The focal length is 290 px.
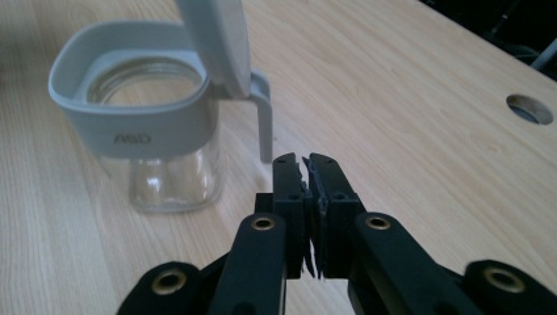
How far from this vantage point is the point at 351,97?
30.7cm

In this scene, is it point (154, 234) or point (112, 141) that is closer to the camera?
point (112, 141)

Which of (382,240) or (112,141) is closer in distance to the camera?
(382,240)

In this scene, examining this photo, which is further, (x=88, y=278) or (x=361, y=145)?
(x=361, y=145)

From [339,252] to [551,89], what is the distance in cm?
43.8

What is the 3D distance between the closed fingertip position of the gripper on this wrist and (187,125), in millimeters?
67

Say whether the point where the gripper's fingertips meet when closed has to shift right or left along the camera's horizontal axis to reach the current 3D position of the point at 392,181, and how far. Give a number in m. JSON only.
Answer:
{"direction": "right", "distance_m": 0.090}

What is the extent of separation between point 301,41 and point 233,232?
26.4cm

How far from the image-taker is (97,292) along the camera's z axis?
0.574ft

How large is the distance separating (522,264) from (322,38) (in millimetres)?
310

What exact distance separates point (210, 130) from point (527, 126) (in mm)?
340

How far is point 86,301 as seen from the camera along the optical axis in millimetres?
172

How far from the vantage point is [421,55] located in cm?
37.1

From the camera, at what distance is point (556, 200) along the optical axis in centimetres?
25.1

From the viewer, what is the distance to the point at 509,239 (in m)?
0.223

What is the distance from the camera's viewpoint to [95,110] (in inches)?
4.94

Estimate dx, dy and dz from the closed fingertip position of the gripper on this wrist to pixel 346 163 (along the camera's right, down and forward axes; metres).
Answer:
(0.051, -0.001, 0.141)

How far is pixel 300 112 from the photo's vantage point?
0.286m

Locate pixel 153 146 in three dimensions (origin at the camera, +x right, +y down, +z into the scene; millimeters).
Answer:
(-64, -6, 146)

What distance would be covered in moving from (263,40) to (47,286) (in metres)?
0.316

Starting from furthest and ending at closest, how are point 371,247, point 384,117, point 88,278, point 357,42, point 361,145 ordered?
1. point 357,42
2. point 384,117
3. point 361,145
4. point 88,278
5. point 371,247

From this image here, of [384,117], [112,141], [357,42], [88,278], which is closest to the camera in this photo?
[112,141]

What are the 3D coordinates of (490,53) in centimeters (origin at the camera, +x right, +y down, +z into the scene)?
(29.5, -14.5, 39.3)

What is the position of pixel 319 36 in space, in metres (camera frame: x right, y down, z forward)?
(0.055, -0.160, 0.375)

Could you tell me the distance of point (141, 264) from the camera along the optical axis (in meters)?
0.187

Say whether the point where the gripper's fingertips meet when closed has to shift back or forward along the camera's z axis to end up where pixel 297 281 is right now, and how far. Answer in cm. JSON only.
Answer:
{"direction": "forward", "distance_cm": 7.8}

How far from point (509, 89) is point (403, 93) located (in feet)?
0.464
